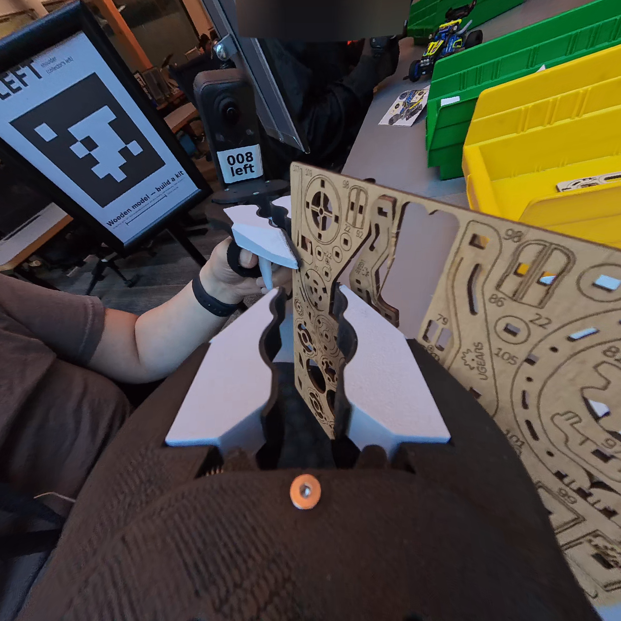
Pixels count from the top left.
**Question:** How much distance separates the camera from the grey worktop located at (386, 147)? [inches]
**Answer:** about 21 in

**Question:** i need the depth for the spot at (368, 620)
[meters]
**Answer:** about 0.04 m

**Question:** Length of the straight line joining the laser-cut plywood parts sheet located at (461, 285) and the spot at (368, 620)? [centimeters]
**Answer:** about 8 cm

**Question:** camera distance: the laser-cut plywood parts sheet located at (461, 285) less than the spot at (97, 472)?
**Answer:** no

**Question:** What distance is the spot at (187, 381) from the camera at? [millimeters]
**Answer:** about 79 mm

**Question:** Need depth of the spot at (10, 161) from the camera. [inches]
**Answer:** about 16 in

